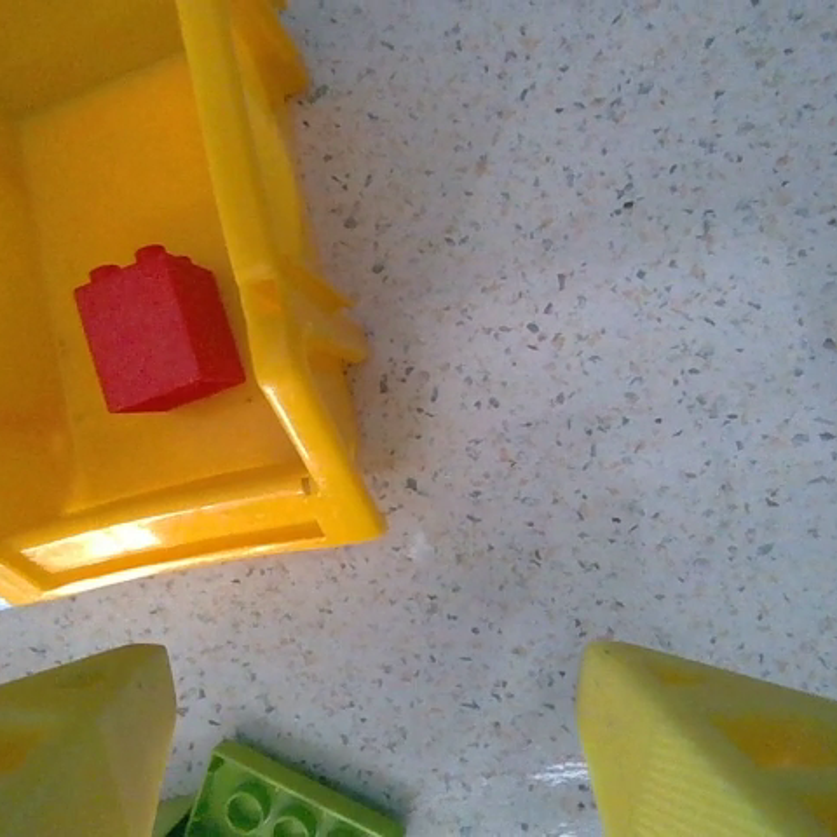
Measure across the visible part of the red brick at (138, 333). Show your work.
True span ≈ 4.2 cm
Opposite edges: (89, 349), (224, 307)
Apparent span = sqrt((224 - 89)^2 + (349 - 307)^2) = 141 px
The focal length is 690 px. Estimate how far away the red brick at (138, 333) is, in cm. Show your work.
Distance from the camera = focal length * true span / apparent span = 690 * 4.2 / 141 = 20.6 cm
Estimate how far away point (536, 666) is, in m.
0.199
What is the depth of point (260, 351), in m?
0.139
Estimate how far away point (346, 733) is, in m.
0.214
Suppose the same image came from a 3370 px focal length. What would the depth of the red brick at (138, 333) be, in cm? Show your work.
Distance from the camera = focal length * true span / apparent span = 3370 * 4.2 / 141 = 100.4 cm
